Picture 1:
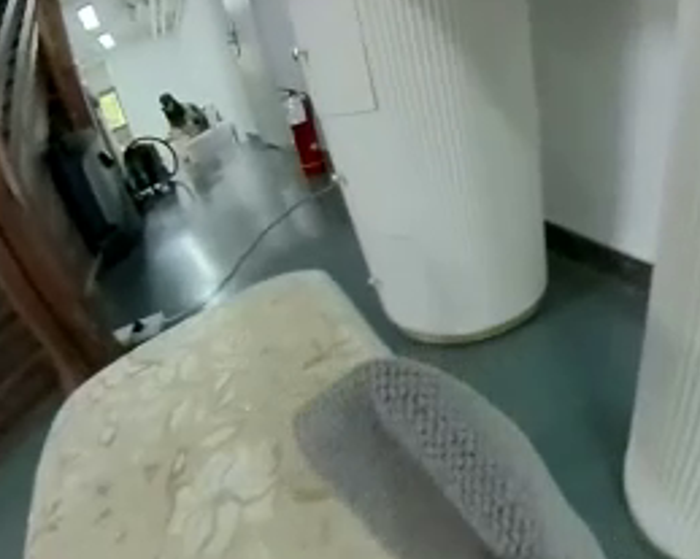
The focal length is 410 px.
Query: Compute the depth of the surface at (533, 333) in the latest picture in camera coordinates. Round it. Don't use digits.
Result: thirty-two inches
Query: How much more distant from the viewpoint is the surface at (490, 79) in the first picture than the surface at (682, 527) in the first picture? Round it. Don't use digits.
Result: thirteen inches
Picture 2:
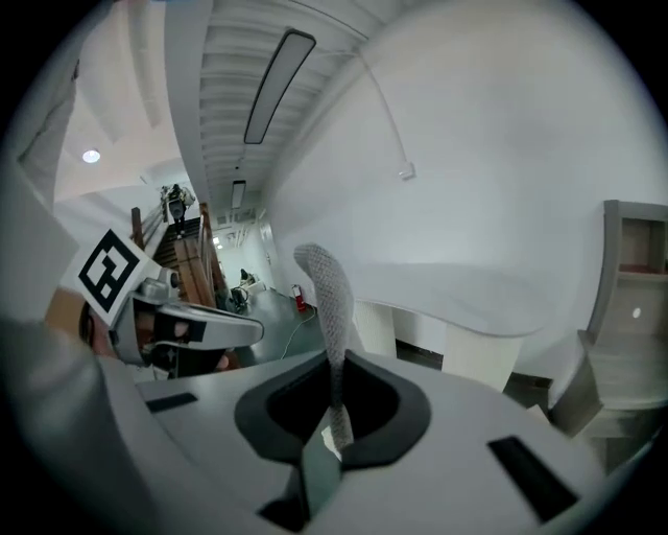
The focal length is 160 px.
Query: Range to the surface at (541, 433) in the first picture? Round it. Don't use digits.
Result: twenty-three inches
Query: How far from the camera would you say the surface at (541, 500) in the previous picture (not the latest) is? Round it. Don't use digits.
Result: three inches
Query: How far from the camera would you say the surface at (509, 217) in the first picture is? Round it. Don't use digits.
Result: twenty-nine inches
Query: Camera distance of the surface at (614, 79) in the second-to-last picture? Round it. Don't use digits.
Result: twenty-seven inches
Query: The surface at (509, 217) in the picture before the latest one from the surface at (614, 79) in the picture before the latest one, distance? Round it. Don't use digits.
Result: fourteen inches
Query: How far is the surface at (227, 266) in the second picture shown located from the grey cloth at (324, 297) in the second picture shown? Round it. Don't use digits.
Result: two hundred thirty-seven inches
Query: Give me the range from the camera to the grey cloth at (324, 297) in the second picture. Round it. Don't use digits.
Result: four inches
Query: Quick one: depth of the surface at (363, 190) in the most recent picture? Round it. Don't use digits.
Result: forty-five inches
